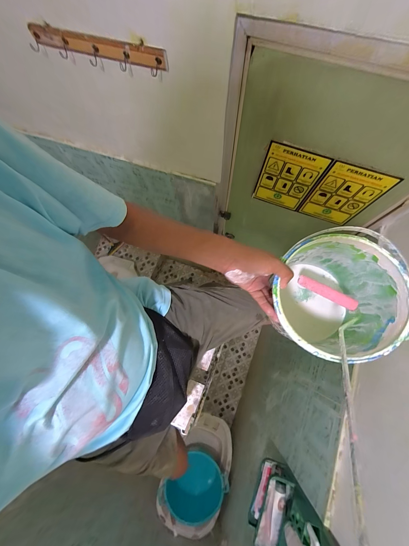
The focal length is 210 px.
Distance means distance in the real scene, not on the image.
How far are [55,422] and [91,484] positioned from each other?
6.206ft

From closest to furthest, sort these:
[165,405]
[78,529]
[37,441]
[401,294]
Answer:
[37,441]
[401,294]
[165,405]
[78,529]

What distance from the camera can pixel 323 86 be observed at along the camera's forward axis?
509 millimetres

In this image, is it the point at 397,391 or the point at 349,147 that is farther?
the point at 349,147

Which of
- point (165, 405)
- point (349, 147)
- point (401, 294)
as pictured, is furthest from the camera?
point (349, 147)

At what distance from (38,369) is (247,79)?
76.9cm

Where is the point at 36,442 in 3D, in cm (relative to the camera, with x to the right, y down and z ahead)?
(-21.3, 21.4, 26.6)

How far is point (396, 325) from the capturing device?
0.995 ft

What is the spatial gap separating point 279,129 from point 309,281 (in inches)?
20.51

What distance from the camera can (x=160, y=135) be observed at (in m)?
0.80

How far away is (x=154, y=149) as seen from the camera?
871 millimetres

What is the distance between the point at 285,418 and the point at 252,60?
4.614ft

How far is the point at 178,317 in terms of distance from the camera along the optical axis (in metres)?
0.45

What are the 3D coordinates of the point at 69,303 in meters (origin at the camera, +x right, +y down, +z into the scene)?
(-0.153, 0.034, 0.238)

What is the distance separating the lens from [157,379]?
38.2 centimetres

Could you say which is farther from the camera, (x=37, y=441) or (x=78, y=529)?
(x=78, y=529)

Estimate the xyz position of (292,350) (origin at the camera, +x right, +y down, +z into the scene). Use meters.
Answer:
(0.488, 0.427, 1.167)

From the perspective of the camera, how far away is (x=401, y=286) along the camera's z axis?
1.007ft

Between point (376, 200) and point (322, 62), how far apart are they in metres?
0.49

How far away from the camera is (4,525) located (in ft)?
3.71

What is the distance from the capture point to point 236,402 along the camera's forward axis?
2047mm

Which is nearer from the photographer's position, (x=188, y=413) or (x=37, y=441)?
(x=37, y=441)

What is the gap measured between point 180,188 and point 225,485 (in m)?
1.92
